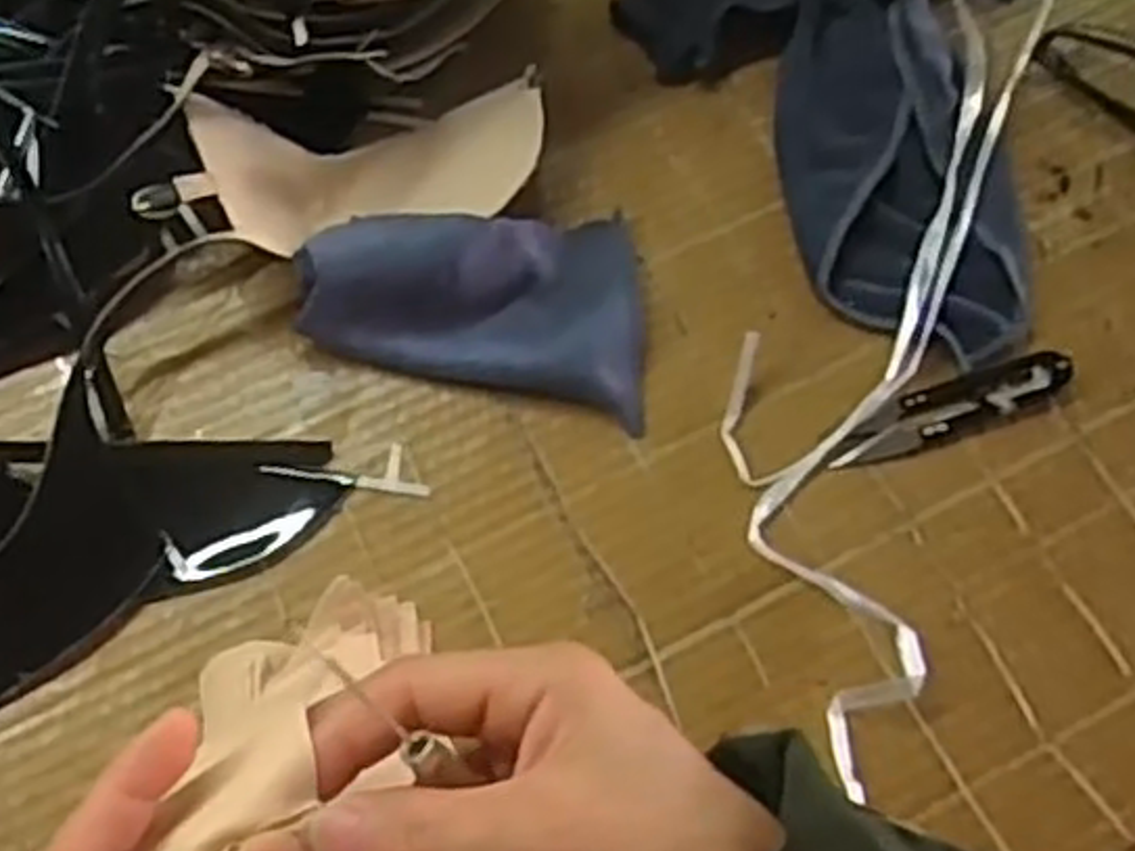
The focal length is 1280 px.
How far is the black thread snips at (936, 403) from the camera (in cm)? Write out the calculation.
Edge pixels: (830, 457), (1074, 368)
Actual size ≈ 10.5 cm
Size in pixels = sqrt((1074 - 830)^2 + (457 - 368)^2) = 260 px
Depth = focal length * actual size / size in pixels = 1280 * 10.5 / 260 = 51.7 cm
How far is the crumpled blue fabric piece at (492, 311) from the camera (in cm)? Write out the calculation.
Edge pixels: (297, 322), (648, 326)
Actual size ≈ 14.3 cm
Size in pixels = sqrt((648 - 297)^2 + (326 - 322)^2) = 351 px
Depth = focal length * actual size / size in pixels = 1280 * 14.3 / 351 = 52.1 cm
